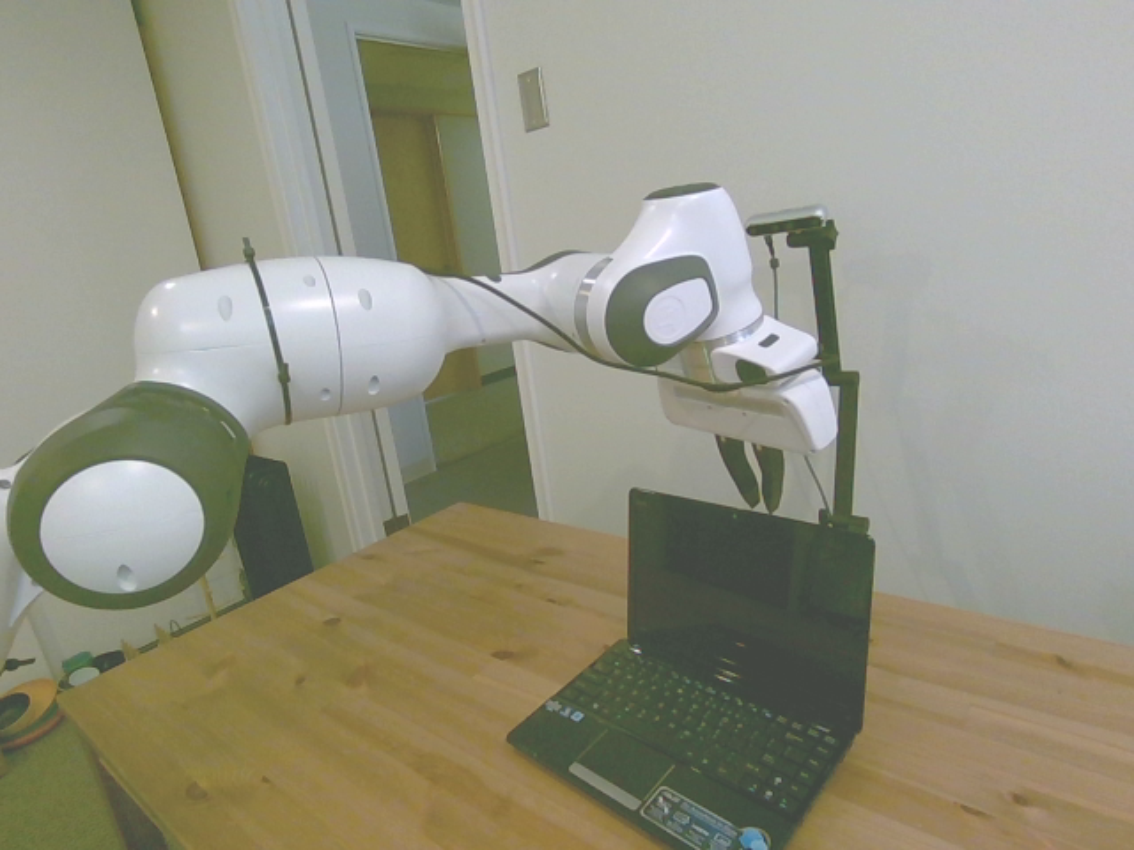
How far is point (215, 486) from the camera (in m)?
0.374
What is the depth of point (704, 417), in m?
0.725
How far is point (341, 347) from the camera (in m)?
0.444
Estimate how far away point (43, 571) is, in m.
0.338
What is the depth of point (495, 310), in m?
0.618
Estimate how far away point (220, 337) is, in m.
0.409
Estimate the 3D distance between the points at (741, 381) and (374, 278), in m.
0.335
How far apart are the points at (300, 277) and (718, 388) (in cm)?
38.9
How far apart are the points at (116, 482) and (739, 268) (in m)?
0.480
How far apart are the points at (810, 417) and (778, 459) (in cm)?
9.8
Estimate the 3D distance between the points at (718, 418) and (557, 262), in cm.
22.5
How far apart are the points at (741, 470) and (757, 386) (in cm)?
14.4
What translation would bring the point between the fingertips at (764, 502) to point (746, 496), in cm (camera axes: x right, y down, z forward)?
-1.8, -0.5, 0.4
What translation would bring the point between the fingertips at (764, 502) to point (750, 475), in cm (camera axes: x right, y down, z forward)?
-1.5, -2.8, 0.2
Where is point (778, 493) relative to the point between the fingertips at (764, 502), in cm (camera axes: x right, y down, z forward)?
0.6, -1.3, -3.2
